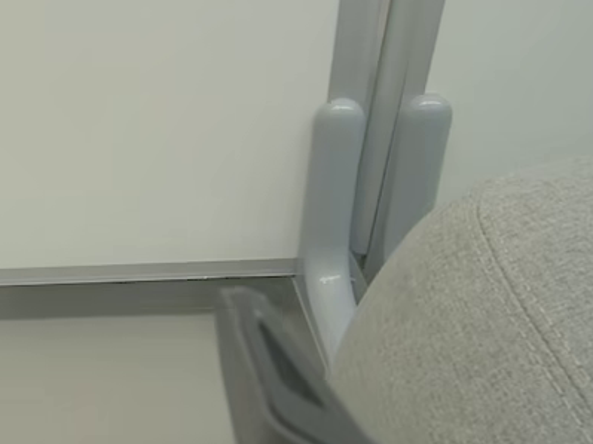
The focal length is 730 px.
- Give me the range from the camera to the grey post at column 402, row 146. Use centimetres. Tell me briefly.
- The grey post at column 402, row 146 is at a depth of 65 cm.
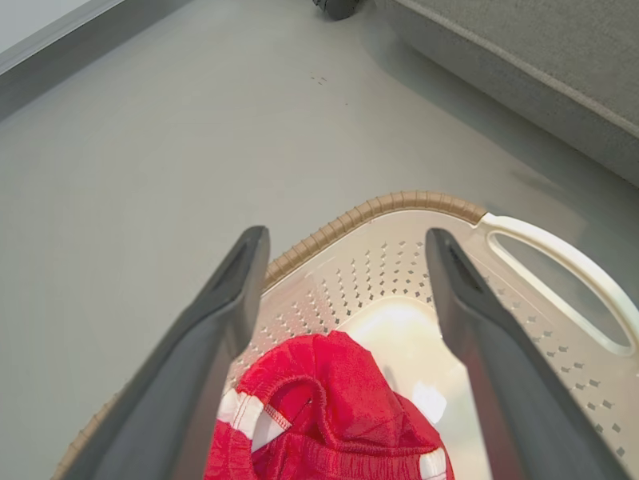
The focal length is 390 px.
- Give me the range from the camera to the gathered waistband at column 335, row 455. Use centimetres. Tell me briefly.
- The gathered waistband at column 335, row 455 is at a depth of 27 cm.
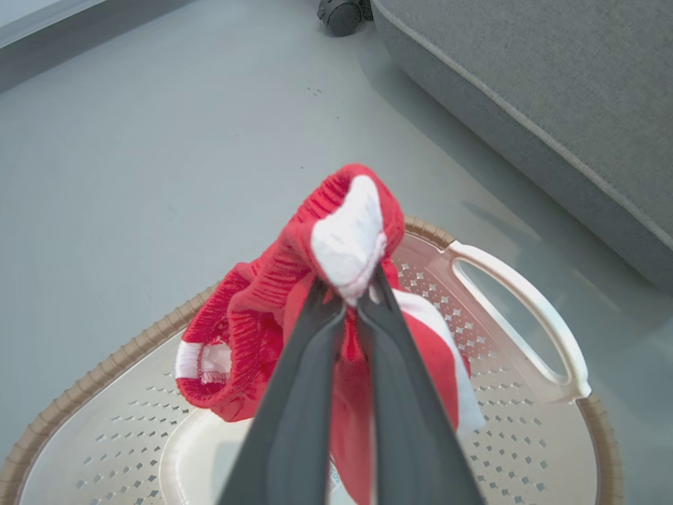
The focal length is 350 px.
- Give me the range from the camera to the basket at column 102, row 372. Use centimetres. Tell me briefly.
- The basket at column 102, row 372 is at a depth of 18 cm.
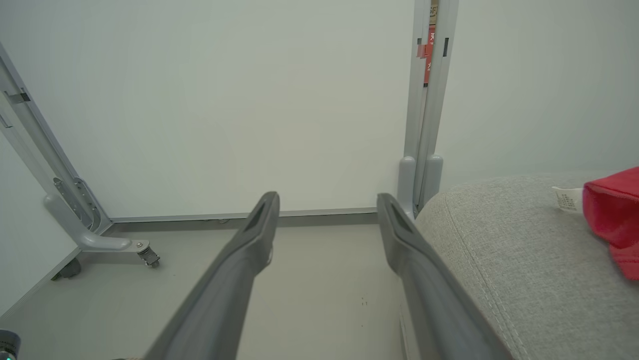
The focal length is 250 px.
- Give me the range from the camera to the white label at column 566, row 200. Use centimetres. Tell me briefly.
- The white label at column 566, row 200 is at a depth of 23 cm.
